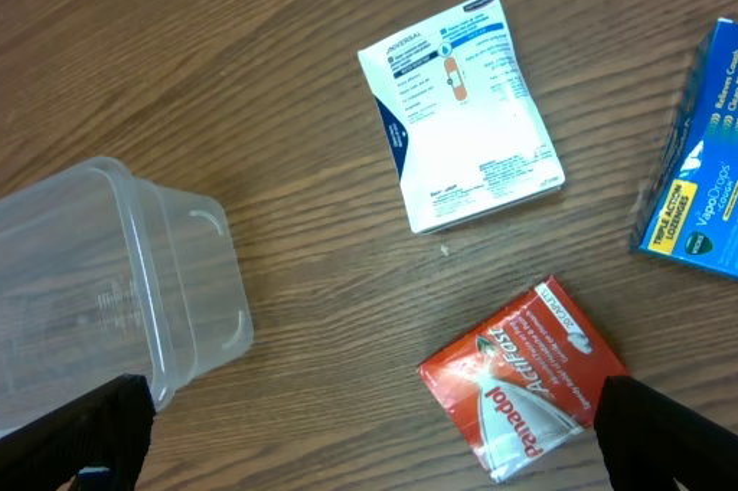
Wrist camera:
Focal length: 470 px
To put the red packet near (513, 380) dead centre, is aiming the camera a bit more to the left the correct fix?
no
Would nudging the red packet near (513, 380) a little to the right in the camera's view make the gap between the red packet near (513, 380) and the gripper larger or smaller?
larger
